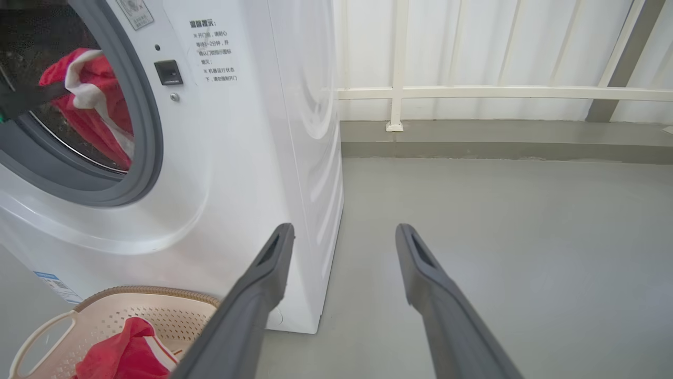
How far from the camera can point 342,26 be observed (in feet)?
3.357

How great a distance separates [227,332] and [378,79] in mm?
1239

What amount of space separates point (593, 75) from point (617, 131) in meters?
0.259

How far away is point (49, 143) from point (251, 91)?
0.427 metres

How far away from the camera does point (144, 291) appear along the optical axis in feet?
1.491

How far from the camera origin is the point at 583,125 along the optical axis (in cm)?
108.2

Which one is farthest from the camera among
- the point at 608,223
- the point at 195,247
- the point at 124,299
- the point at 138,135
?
the point at 608,223

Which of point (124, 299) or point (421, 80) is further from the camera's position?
point (421, 80)

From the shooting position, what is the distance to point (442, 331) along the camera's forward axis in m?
0.068

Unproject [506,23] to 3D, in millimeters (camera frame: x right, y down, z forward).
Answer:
(659, -718, 961)

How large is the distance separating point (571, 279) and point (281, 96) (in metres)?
0.717

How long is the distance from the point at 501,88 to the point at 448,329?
1255 millimetres

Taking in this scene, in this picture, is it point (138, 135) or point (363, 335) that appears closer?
point (138, 135)

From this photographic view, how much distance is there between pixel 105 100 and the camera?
29.9 cm

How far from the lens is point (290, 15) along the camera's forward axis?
287mm

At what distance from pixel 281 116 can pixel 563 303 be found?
660 mm

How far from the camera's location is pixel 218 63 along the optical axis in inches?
8.67

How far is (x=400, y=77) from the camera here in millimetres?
1036

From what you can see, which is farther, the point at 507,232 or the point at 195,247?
the point at 507,232

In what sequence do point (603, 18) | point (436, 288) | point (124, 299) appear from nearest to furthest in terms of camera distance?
point (436, 288)
point (124, 299)
point (603, 18)

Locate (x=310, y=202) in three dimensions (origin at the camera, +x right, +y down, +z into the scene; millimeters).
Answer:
(-40, -12, 416)

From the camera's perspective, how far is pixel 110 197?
365 mm

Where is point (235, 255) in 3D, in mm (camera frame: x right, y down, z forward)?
(-143, 64, 369)
